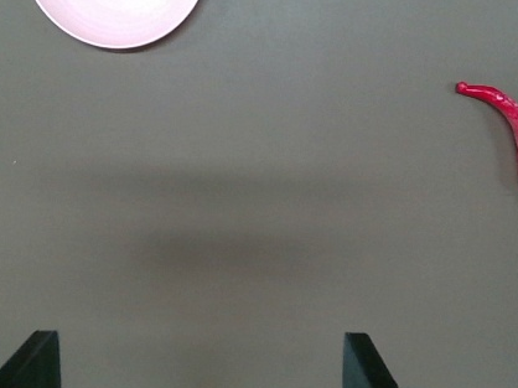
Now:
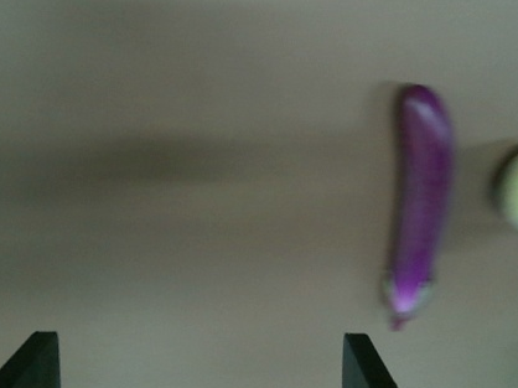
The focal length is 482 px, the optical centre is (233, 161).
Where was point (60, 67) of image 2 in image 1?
[341, 50]
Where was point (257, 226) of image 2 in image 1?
[464, 163]
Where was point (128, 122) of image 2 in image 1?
[379, 84]
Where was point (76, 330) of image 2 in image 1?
[334, 242]
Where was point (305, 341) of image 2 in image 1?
[505, 270]
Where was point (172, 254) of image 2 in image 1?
[404, 183]
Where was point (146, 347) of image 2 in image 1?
[382, 262]
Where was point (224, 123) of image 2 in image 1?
[441, 85]
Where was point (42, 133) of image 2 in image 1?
[327, 92]
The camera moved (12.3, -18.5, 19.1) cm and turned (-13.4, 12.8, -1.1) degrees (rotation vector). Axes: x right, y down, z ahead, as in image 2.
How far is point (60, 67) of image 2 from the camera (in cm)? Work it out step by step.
Same point in image 1: (341, 50)
Lens distortion: small
Without the rotation = (341, 50) rotated by (13.4, -12.8, 1.1) degrees = (239, -72)
Disparity in x = 239 - 60 = 179 px
Pixels from centre = 239 - 233 = 6 px
Depth = (focal length · move right - pixels from centre · move ahead) / disparity = (482 · 12.3 - 6 · 19.1) / 179 = (5928.6 - 114.6) / 179 = 5814 / 179 = 32.5 cm
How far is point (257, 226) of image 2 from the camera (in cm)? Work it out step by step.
Same point in image 1: (464, 163)
Lens distortion: small
Without the rotation = (464, 163) rotated by (13.4, -12.8, 1.1) degrees = (347, 55)
Disparity in y = 55 - 226 = -171 px
Pixels from centre = 55 - 161 = -106 px
Depth = (focal length · move down - pixels from centre · move ahead) / disparity = (482 · (-18.5) - (-106) · 19.1) / (-171) = (-8917 - (-2024.6)) / (-171) = -6892.4 / (-171) = 40.3 cm
